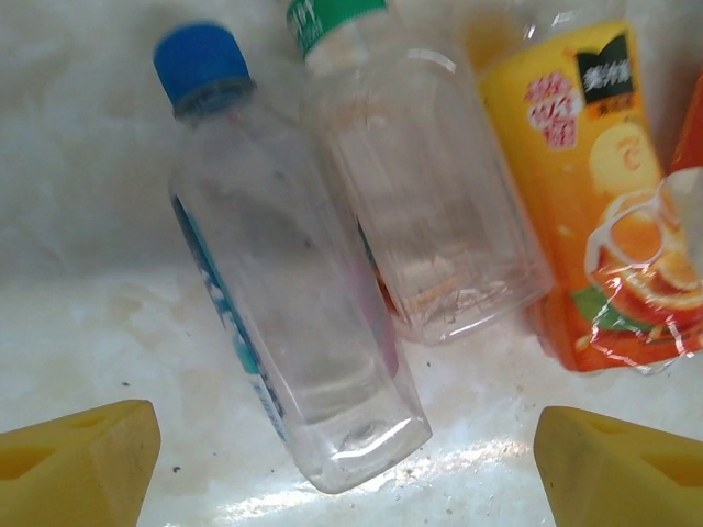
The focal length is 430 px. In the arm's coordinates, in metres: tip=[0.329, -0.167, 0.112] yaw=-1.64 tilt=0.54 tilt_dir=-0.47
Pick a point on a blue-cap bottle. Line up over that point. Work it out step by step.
Blue-cap bottle: at (298, 320)
Where the gripper would land: (314, 377)
Gap right in the image ≈ -0.005 m
Gap up in the image ≈ 0.019 m
Image right, in the arm's axes = (cos(yaw), sin(yaw)) = (cos(-1.64), sin(-1.64)) = (-0.069, -0.998)
Image up, in the arm's axes = (-sin(yaw), cos(yaw)) = (0.998, -0.069)
Move = gap right × image right + gap up × image up = -0.005 × (-0.069, -0.998) + 0.019 × (0.998, -0.069) = (0.019, 0.004) m
New position = tip + move = (0.329, -0.167) + (0.019, 0.004) = (0.348, -0.163) m
Length of the move = √(0.019² + 0.004²) = 0.019 m
Lined up before moving (within 0.02 m)? 0.019 < 0.02, so yes
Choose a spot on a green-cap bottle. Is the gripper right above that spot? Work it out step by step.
Green-cap bottle: at (428, 209)
Where the gripper would land: (314, 377)
Gap right in the image ≈ 0.039 m
Gap up in the image ≈ 0.056 m
Image right, in the arm's axes = (cos(yaw), sin(yaw)) = (cos(-1.64), sin(-1.64)) = (-0.069, -0.998)
Image up, in the arm's axes = (-sin(yaw), cos(yaw)) = (0.998, -0.069)
Move = gap right × image right + gap up × image up = 0.039 × (-0.069, -0.998) + 0.056 × (0.998, -0.069) = (0.053, -0.043) m
New position = tip + move = (0.329, -0.167) + (0.053, -0.043) = (0.382, -0.210) m
Length of the move = √(0.053² + (-0.043)²) = 0.068 m
Lined up (within 0.02 m)? 0.068 ≥ 0.02, so no
